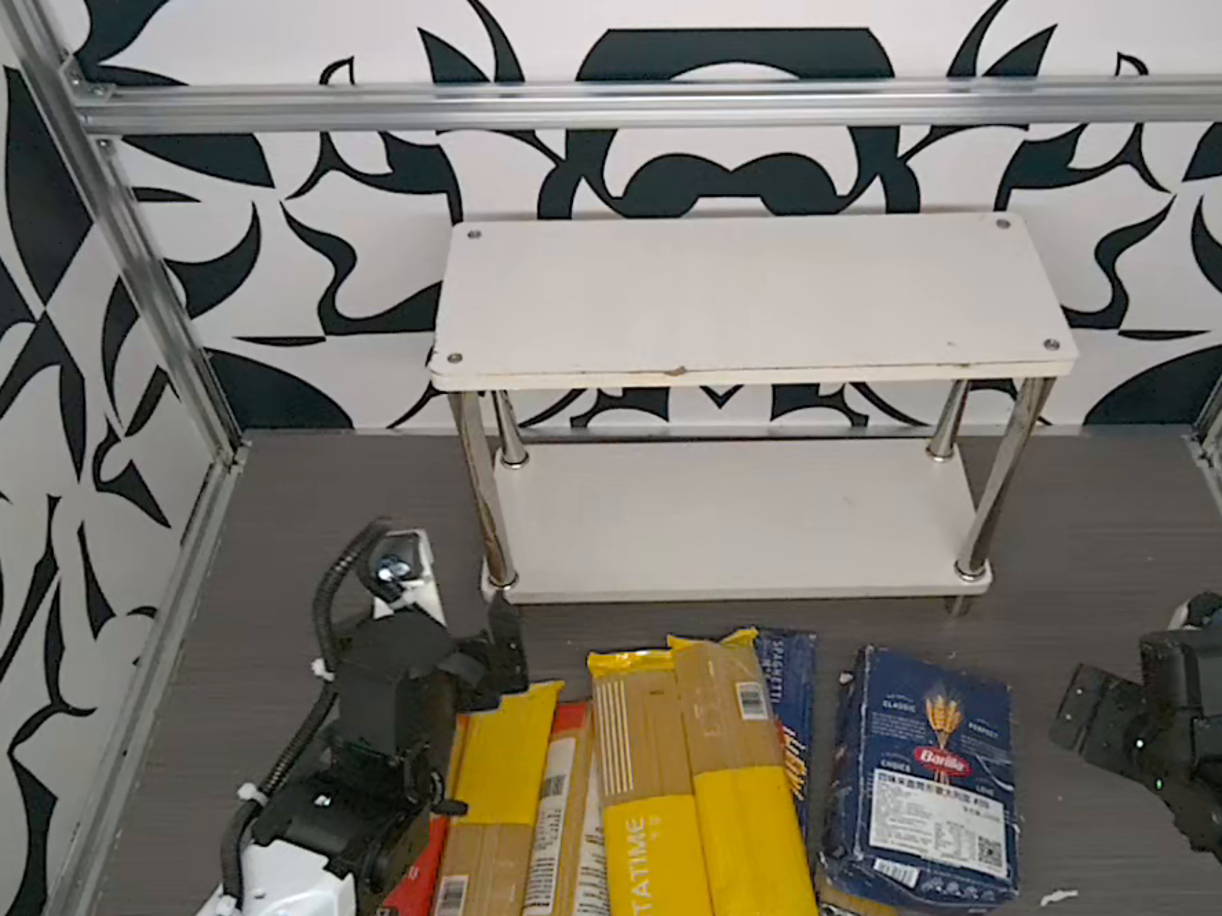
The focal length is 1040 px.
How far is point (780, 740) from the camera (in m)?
0.941
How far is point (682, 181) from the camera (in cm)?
103.8
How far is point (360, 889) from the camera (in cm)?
57.5
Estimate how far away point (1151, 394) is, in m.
1.241
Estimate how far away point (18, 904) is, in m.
0.890
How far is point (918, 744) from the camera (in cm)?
87.8
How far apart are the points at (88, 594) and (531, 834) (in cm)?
50.1
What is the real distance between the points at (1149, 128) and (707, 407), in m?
0.538
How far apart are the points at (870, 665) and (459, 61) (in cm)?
65.3
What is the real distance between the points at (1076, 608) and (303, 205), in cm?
88.7
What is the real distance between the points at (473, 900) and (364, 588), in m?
0.324
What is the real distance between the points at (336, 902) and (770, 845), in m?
0.404
